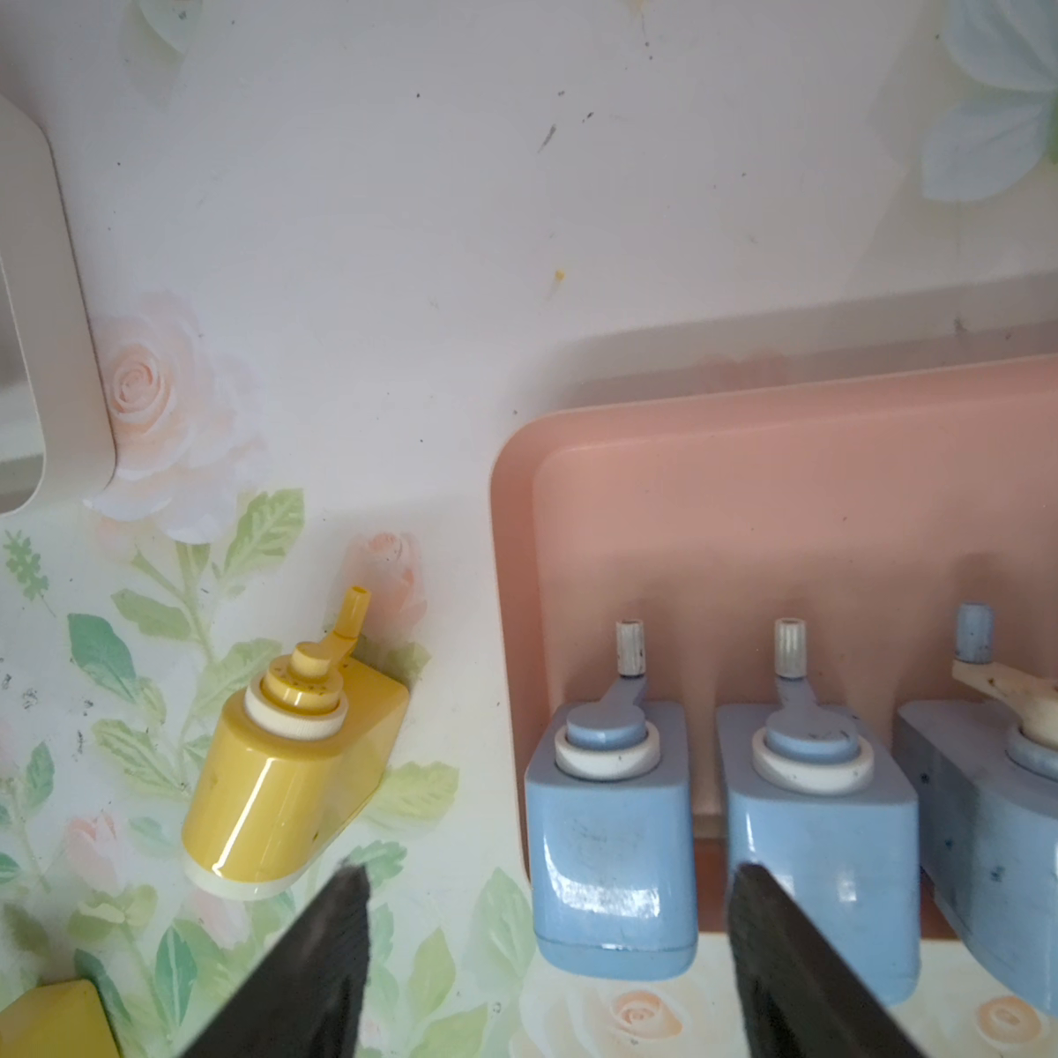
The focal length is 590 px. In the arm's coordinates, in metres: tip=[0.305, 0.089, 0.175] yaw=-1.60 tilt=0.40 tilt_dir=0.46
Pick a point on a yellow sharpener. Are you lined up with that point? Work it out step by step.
Yellow sharpener: at (302, 740)
Spot straight below the gripper: (622, 643)
Offset right in the picture ≈ -0.106 m
Offset up in the picture ≈ -0.024 m
Picture right, in the arm's axes = (cos(yaw), sin(yaw)) = (cos(-1.60), sin(-1.60)) = (-0.029, -1.000)
Picture up, in the arm's axes = (-sin(yaw), cos(yaw)) = (1.000, -0.029)
Move = offset right * picture right + offset up * picture up = -0.106 * (-0.029, -1.000) + (-0.024) * (1.000, -0.029) = (-0.021, 0.107) m
Goal = tip + move = (0.305, 0.089) + (-0.021, 0.107) = (0.284, 0.196) m
Length of the move = sqrt((-0.021)^2 + 0.107^2) = 0.109 m
Lined up (within 0.02 m)? 0.109 >= 0.02, so no
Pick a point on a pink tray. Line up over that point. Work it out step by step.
Pink tray: at (1037, 487)
Spot straight below the gripper: (622, 643)
Offset right in the picture ≈ 0.151 m
Offset up in the picture ≈ 0.059 m
Picture right, in the arm's axes = (cos(yaw), sin(yaw)) = (cos(-1.60), sin(-1.60)) = (-0.029, -1.000)
Picture up, in the arm's axes = (-sin(yaw), cos(yaw)) = (1.000, -0.029)
Move = offset right * picture right + offset up * picture up = 0.151 * (-0.029, -1.000) + 0.059 * (1.000, -0.029) = (0.055, -0.153) m
Goal = tip + move = (0.305, 0.089) + (0.055, -0.153) = (0.360, -0.064) m
Length of the move = sqrt(0.055^2 + (-0.153)^2) = 0.163 m
Lined up already (within 0.02 m)? 0.163 >= 0.02, so no
